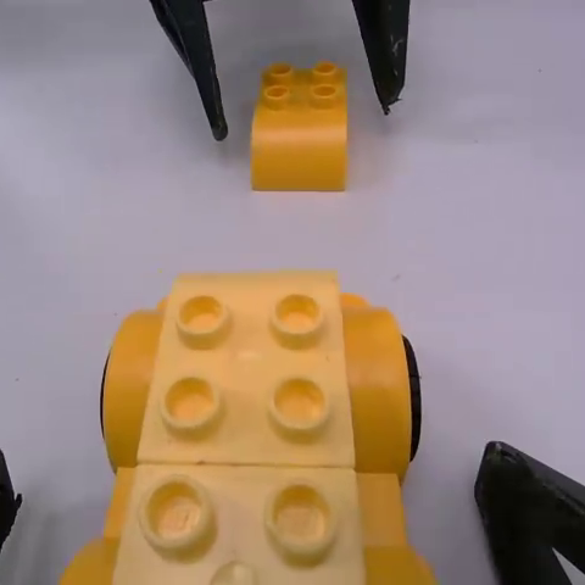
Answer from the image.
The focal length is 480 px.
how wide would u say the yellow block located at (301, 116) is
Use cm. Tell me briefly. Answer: To fit around the yellow block located at (301, 116), the fingers should spread 3.1 centimetres.
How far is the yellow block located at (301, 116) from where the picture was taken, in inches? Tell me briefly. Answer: From the viewpoint of this photo, the yellow block located at (301, 116) is 6.2 inches away.
